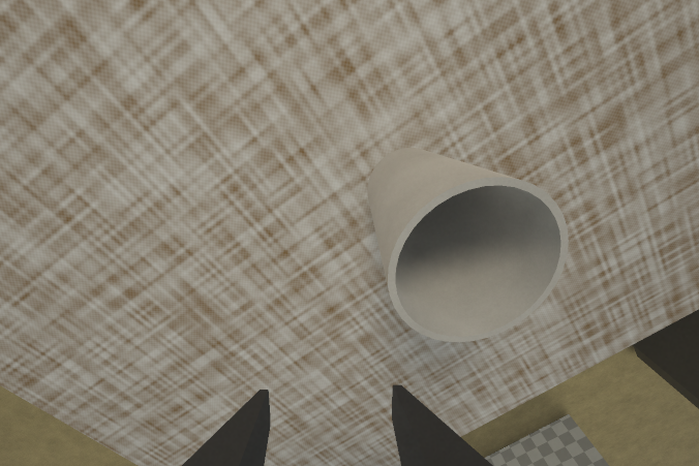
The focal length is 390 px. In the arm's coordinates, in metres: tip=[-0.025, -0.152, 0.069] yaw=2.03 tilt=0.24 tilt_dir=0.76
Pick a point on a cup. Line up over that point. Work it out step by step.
Cup: at (463, 244)
Going straight down, the gripper lands at: (316, 269)
Offset right in the picture ≈ 0.080 m
Offset up in the picture ≈ 0.037 m
Picture right, in the arm's axes = (cos(yaw), sin(yaw)) = (cos(2.03), sin(2.03)) = (-0.443, 0.896)
Picture up, in the arm's axes = (-sin(yaw), cos(yaw)) = (-0.896, -0.443)
Move = offset right × picture right + offset up × picture up = 0.080 × (-0.443, 0.896) + 0.037 × (-0.896, -0.443) = (-0.069, 0.055) m
Goal = tip + move = (-0.025, -0.152) + (-0.069, 0.055) = (-0.094, -0.097) m
Distance to move = √((-0.069)² + 0.055²) = 0.088 m
Lined up before the move (within 0.02 m)? 0.088 ≥ 0.02, so no
